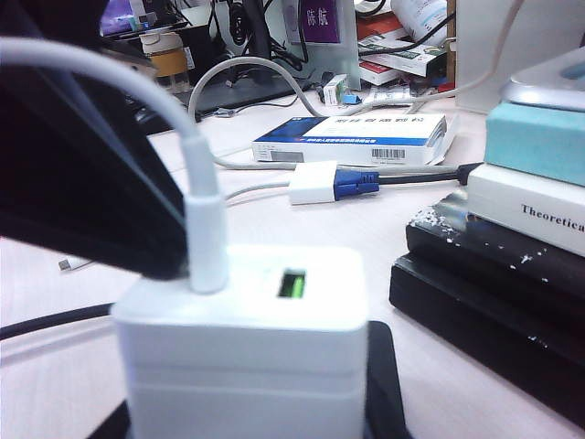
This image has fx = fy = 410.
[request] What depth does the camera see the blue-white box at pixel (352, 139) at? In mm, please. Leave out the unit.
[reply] 416
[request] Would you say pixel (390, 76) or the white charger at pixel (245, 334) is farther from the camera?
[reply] pixel (390, 76)
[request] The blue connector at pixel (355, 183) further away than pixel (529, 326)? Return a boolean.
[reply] true
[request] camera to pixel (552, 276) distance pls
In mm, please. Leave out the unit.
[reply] 159
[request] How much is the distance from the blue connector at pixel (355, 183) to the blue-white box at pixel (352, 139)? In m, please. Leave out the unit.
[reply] 0.084
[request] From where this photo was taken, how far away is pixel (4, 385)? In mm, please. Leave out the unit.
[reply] 218
